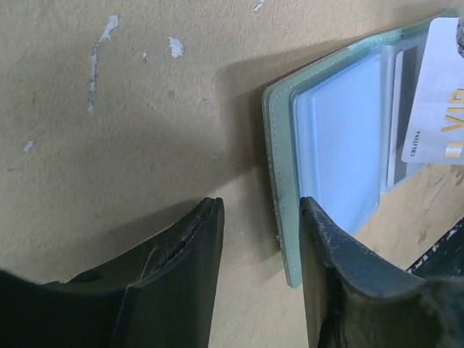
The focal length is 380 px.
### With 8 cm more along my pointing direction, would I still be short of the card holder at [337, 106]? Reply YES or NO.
NO.

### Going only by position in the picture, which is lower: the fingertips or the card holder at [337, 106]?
The fingertips.

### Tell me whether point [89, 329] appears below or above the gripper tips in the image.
Below.

